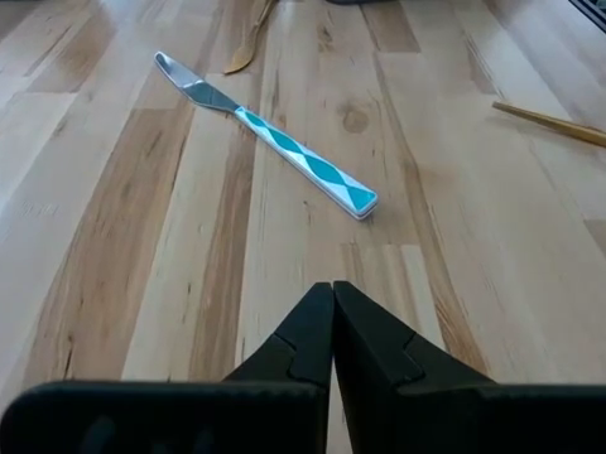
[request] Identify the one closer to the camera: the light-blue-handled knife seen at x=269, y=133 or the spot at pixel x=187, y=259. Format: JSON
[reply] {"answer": "spot at pixel x=187, y=259"}
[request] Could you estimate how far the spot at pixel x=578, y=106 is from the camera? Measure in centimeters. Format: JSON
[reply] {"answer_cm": 29.9}
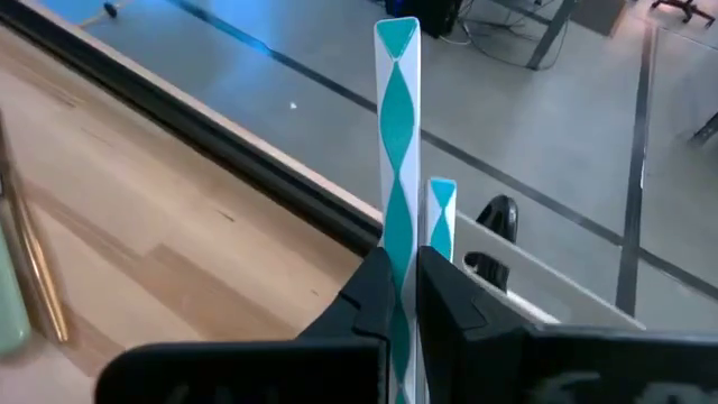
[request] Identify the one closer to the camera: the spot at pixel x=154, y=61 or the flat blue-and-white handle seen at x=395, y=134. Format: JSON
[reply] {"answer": "flat blue-and-white handle seen at x=395, y=134"}
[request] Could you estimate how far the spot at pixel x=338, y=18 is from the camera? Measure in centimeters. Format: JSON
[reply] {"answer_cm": 247.0}
